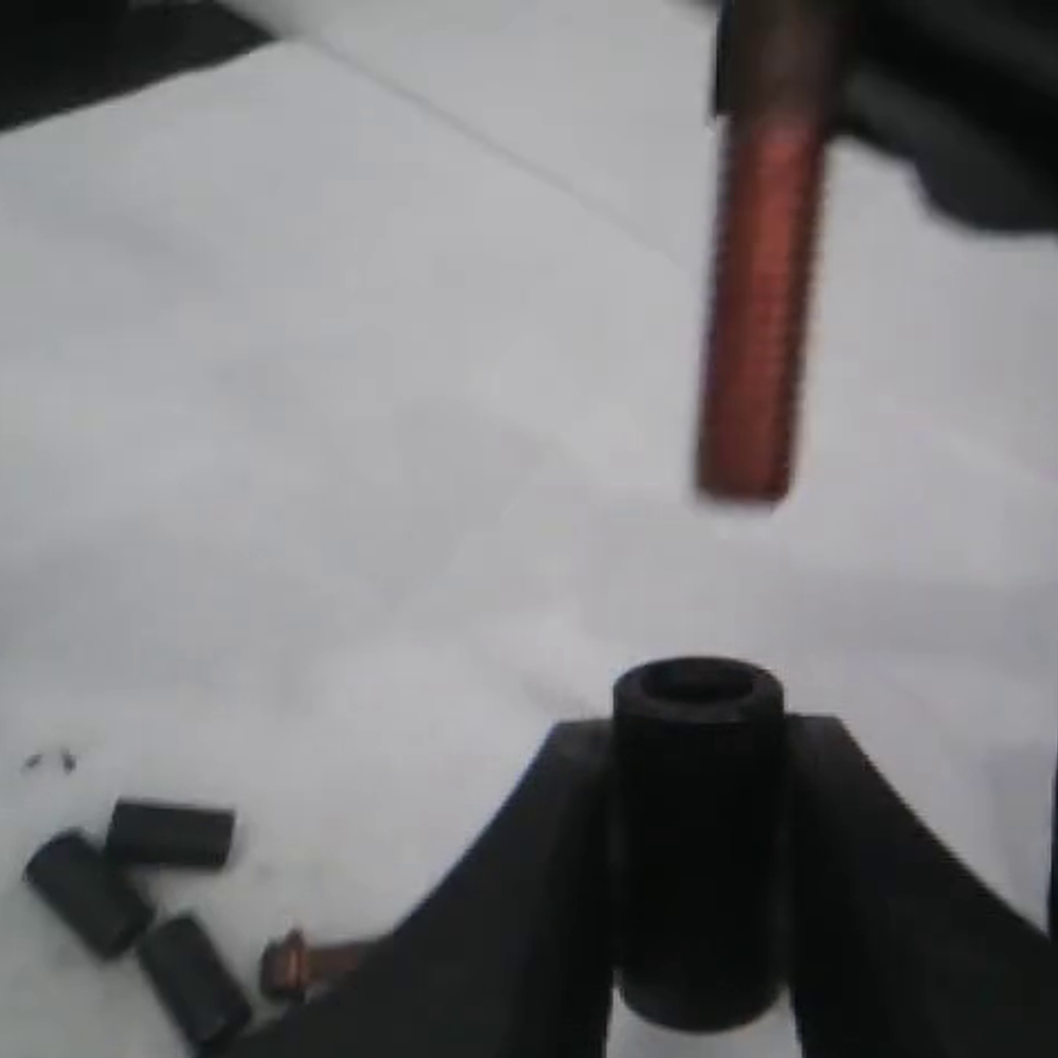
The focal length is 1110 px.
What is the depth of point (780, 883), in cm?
10.8
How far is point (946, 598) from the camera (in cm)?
58.6
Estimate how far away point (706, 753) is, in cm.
10.2
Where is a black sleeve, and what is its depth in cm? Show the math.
Location: (701, 843)
Opposite edges: (699, 657), (699, 1032)
Size in the image = 1032 - 657 = 375 px
Physical size ≈ 3.5 cm
Distance = focal length * physical size / size in the image = 1110 * 3.5 / 375 = 10.4 cm
